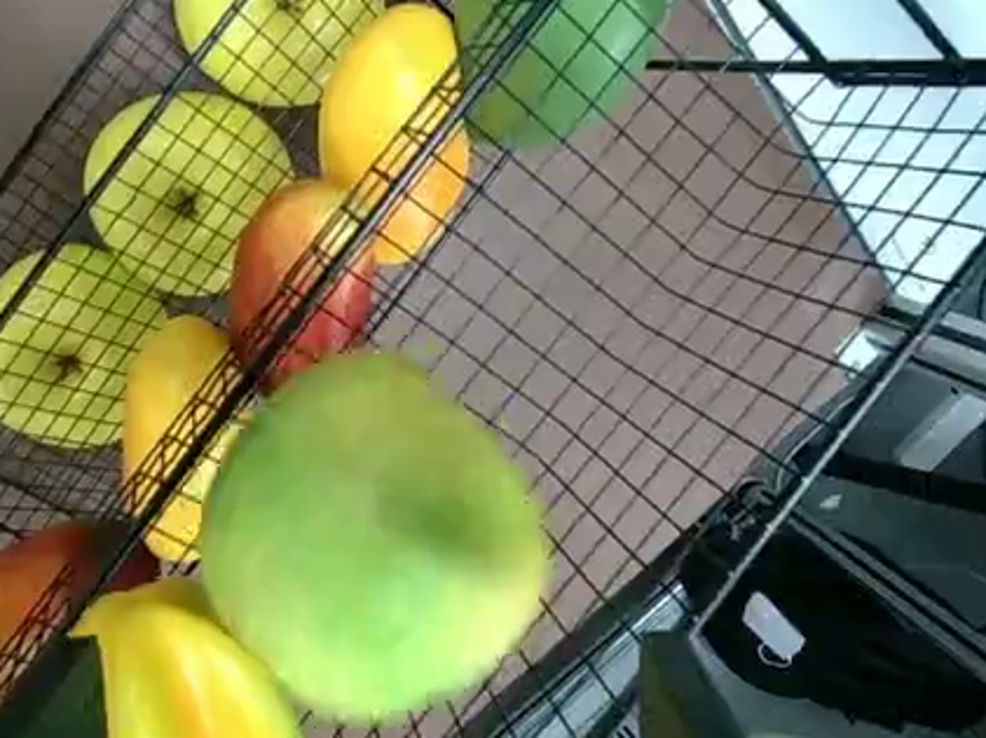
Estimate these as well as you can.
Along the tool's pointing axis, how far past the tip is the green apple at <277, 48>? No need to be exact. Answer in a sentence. Looking down the gripper's axis, the fingertips are behind the green apple at <277, 48> by 0.32 m.
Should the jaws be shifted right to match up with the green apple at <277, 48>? nope
